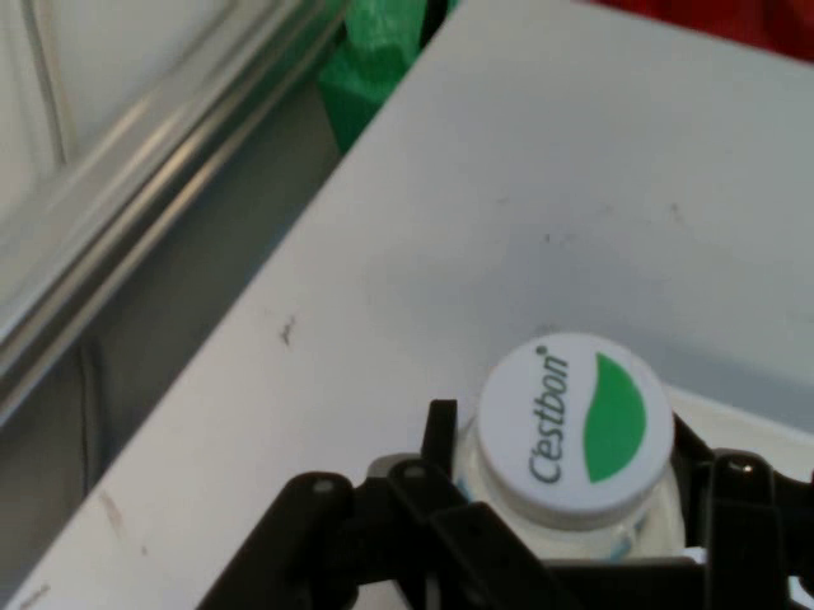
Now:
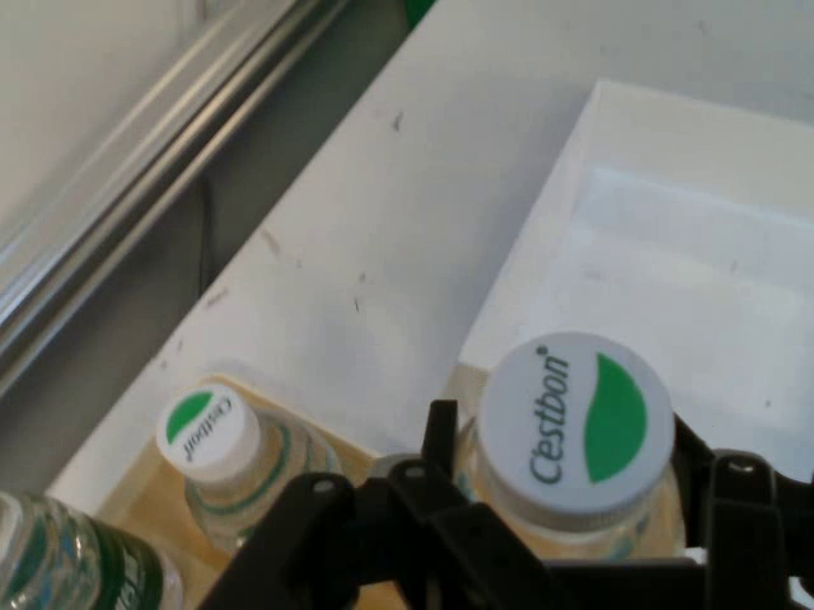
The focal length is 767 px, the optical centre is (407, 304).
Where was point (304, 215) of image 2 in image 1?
[157, 470]
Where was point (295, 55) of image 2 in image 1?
[184, 210]
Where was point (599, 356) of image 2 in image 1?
moved
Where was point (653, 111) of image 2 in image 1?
hidden
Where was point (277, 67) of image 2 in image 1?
[160, 228]
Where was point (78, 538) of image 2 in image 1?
out of view
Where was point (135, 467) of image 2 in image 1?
out of view
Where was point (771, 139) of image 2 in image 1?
[770, 444]
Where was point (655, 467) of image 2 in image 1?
moved
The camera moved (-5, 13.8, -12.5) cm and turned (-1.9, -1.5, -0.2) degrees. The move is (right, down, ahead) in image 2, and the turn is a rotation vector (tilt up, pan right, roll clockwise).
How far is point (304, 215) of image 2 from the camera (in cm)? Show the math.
In image 1: (157, 470)
Lens distortion: small
With the camera's turn undone = (157, 470) rotated by (1.9, 1.5, 0.2) degrees = (180, 441)
Parallax in y = 441 − 215 = 226 px
Pixels from centre = 441 − 304 = 137 px
Depth = (focal length × move down − pixels from centre × move ahead) ÷ parallax = (767 × 13.8 − 137 × (-12.5)) ÷ 226 = (10584.6 − (-1712.5)) ÷ 226 = 12297.1 ÷ 226 = 54.4 cm
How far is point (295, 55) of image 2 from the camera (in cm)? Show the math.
In image 1: (184, 210)
Lens distortion: small
With the camera's turn undone = (184, 210) rotated by (1.9, 1.5, 0.2) degrees = (205, 184)
Parallax in y = 184 − 55 = 129 px
Pixels from centre = 184 − 304 = -120 px
Depth = (focal length × move down − pixels from centre × move ahead) ÷ parallax = (767 × 13.8 − (-120) × (-12.5)) ÷ 129 = (10584.6 − 1500) ÷ 129 = 9084.6 ÷ 129 = 70.4 cm
